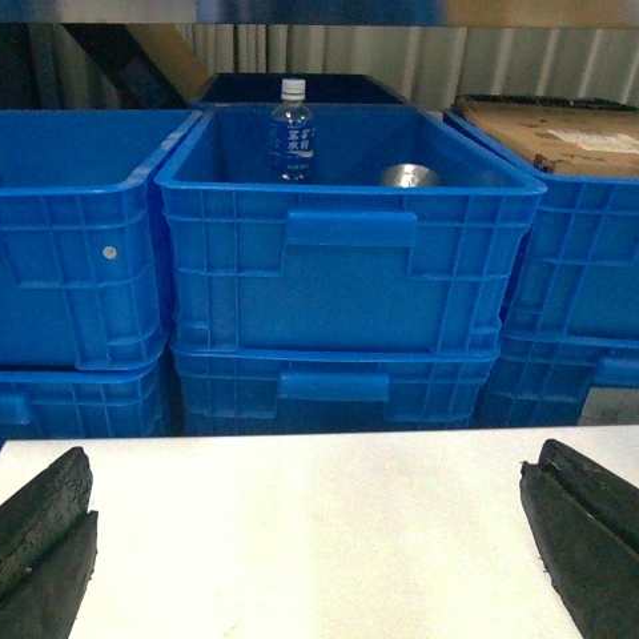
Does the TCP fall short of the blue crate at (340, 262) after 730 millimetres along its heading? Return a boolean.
false
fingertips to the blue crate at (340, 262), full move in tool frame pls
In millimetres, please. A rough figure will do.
The gripper should go 53 millimetres right, 109 millimetres down and 343 millimetres forward.
